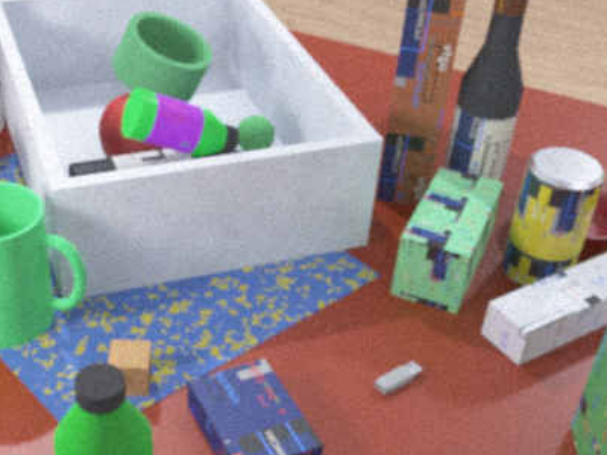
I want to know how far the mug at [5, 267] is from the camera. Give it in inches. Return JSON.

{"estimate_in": 29.4}

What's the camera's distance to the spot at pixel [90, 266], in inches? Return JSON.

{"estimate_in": 33.0}

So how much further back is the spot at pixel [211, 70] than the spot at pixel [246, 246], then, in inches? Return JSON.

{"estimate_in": 12.9}

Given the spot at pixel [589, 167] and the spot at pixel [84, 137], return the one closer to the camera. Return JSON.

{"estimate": "spot at pixel [589, 167]"}

